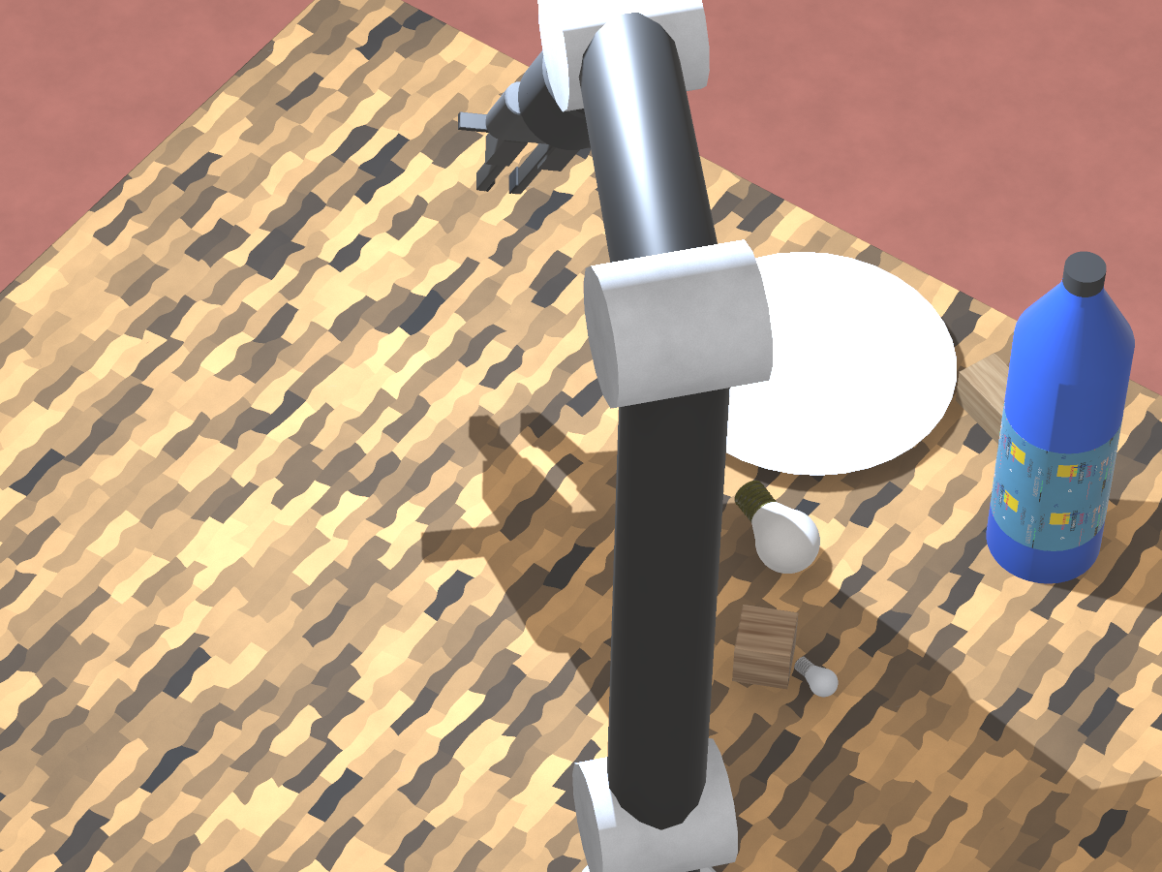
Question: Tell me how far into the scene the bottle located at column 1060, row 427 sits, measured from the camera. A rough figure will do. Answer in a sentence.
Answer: The camera is 3.2 metres from the bottle located at column 1060, row 427.

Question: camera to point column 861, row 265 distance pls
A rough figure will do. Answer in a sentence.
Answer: It's roughly 3.6 metres from the lens.

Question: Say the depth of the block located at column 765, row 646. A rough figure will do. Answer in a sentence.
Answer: The depth is 3.3 metres.

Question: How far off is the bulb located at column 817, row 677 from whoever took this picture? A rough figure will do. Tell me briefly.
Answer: Estimated at 3.3 metres.

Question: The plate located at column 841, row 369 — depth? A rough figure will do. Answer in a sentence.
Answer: Its depth is about 3.5 metres.

